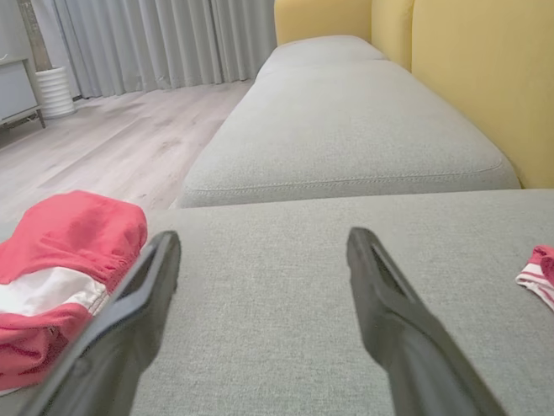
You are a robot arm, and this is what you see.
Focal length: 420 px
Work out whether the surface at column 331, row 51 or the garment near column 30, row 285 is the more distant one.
The surface at column 331, row 51
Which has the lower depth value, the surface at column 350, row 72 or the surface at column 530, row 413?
The surface at column 530, row 413
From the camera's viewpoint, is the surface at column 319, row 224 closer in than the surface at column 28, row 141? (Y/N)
Y
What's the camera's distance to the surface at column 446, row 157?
25.6 inches
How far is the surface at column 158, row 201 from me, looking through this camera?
58.7 inches
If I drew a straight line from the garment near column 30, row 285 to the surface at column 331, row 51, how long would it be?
74.3 inches
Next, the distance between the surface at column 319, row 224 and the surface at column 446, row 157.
12.9 inches
